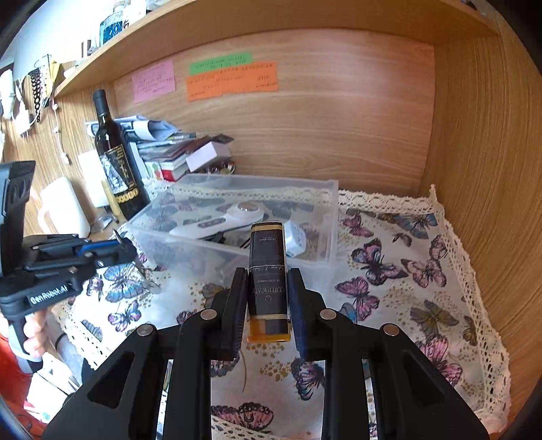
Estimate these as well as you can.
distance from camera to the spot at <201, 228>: 11 in
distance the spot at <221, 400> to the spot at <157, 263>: 8 in
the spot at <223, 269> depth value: 8 in
